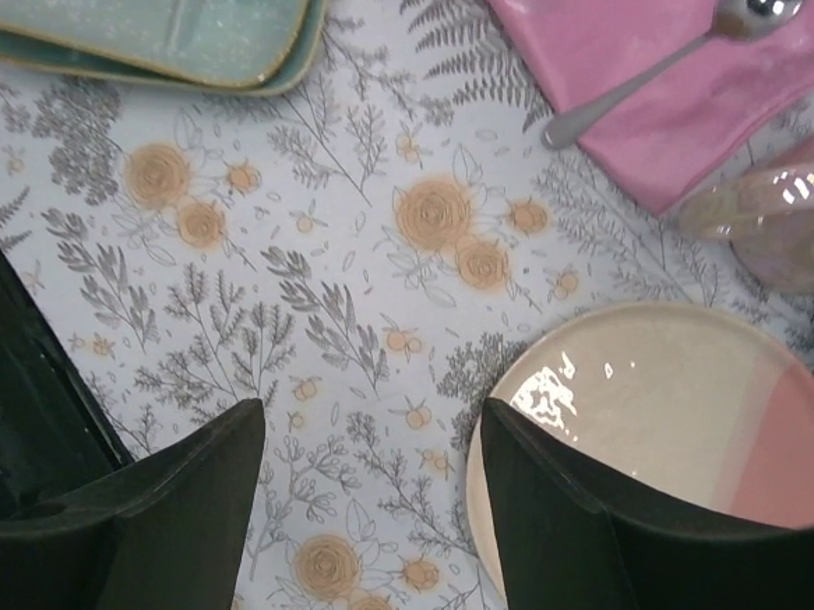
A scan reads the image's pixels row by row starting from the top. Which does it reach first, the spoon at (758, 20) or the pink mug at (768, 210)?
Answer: the spoon
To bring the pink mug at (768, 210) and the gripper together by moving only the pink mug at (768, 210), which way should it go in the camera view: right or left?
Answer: left
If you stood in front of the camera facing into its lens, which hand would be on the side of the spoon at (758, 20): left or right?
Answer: left
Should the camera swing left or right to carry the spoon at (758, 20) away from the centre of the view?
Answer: left
